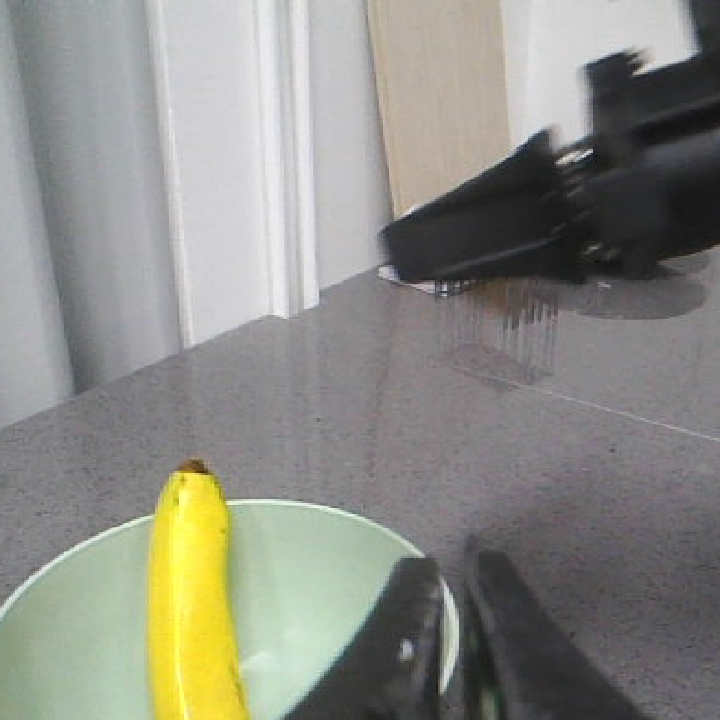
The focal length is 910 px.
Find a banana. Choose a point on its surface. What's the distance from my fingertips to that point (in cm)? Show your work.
Where the fingertips would meet: pixel (447, 663), depth ≈ 11.6 cm
Banana: pixel (197, 691), depth ≈ 38.9 cm
Forward = object depth - fingertip depth = 38.9 - 11.6 = 27.3 cm
Right of the fingertips ≈ -10.7 cm
Down from the fingertips ≈ 8.9 cm
Total distance = sqrt(forward^2 + right^2 + down^2) = sqrt(27.3^2 + (-10.7)^2 + 8.9^2) = 30.6 cm
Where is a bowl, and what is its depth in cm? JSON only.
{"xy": [63, 719], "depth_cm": 39.6}
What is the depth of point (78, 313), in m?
0.771
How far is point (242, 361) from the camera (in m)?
0.835
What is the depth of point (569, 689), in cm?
7.9
